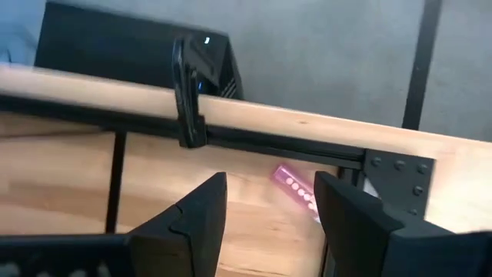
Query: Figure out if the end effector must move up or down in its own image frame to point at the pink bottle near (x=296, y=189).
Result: In the wrist camera image, pointing straight at the pink bottle near (x=296, y=189) requires the gripper to move down.
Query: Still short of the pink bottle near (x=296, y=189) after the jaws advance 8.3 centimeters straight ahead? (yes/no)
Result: yes
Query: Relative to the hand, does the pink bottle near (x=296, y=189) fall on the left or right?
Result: With respect to the fingers, the pink bottle near (x=296, y=189) is located on the right.
